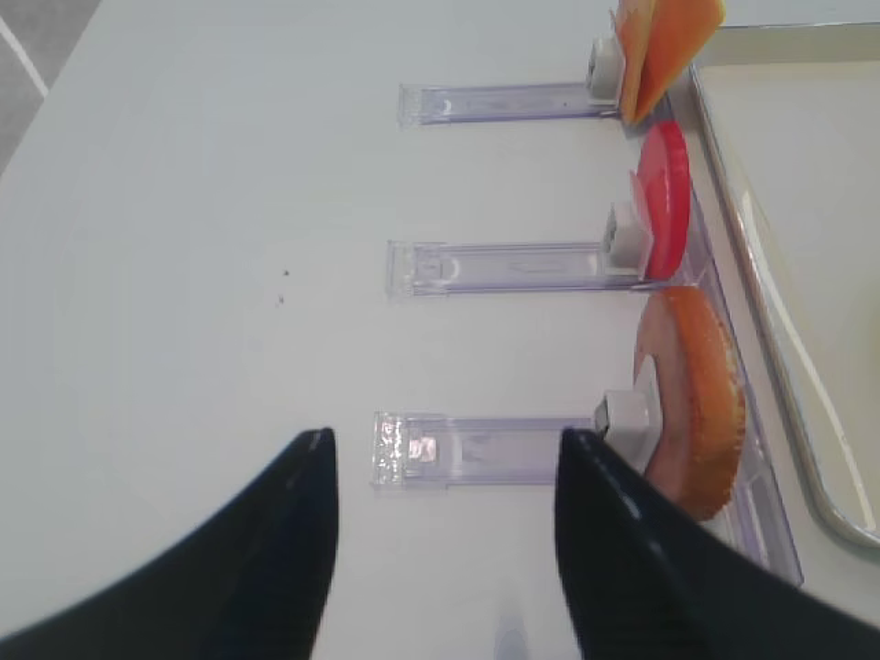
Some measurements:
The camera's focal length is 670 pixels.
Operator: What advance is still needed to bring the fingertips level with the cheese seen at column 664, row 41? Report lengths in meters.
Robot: 0.338 meters
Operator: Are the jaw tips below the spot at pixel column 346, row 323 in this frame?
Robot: Yes
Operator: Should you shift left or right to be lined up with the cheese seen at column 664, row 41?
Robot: Right
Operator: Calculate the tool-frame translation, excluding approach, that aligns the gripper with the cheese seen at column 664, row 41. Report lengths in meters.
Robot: 0.138 meters to the right, 0.066 meters up
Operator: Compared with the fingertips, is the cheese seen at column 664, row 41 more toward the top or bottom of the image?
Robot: Top
